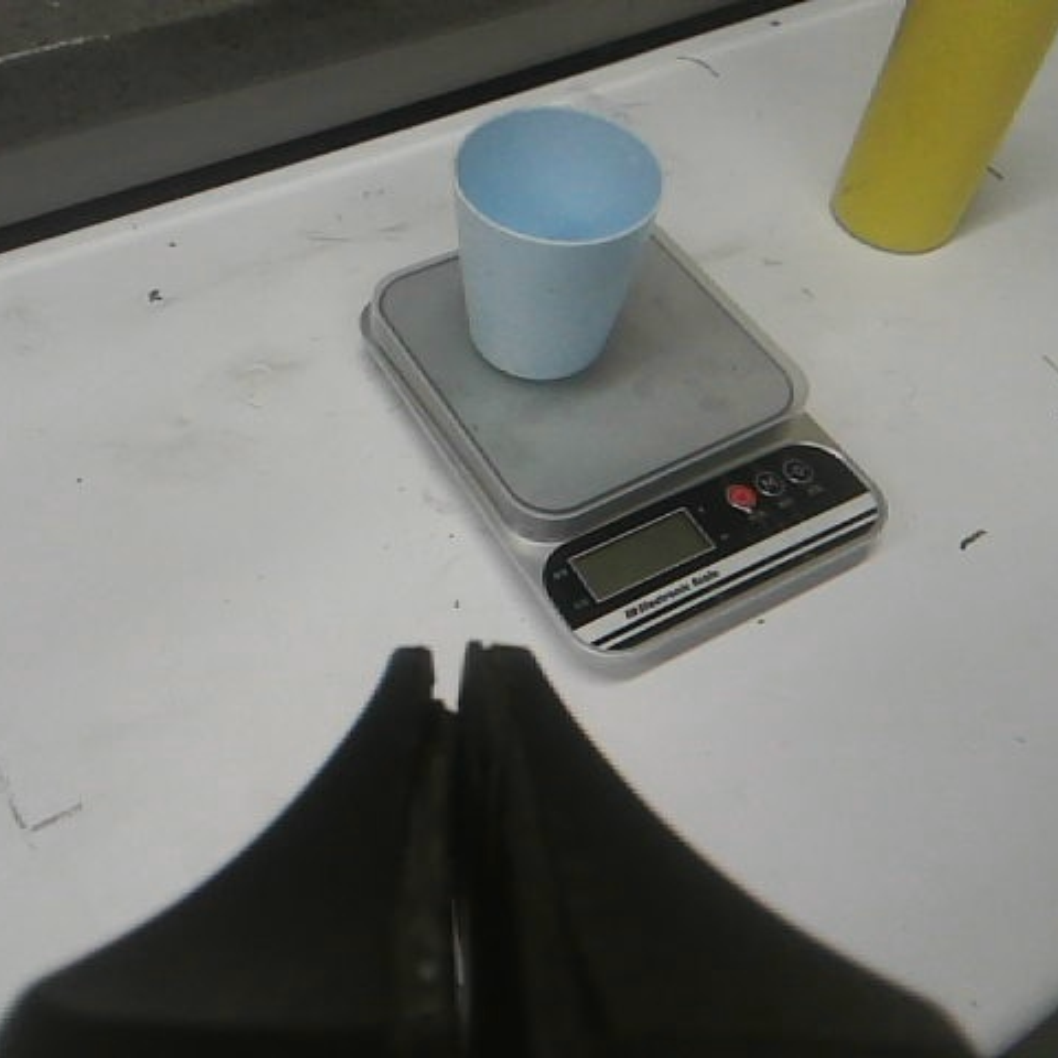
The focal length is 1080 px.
Is the width of the cup located at [556, 181] above 30 millimeters? Answer in JSON.
Answer:
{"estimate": true}
I need the length of the cup located at [556, 181]. In mm, please. Answer in JSON.
Answer:
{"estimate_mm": 101}
distance from the scale located at [664, 490] to the cup located at [556, 181] (mm)? Answer in JSON.
Answer:
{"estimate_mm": 128}
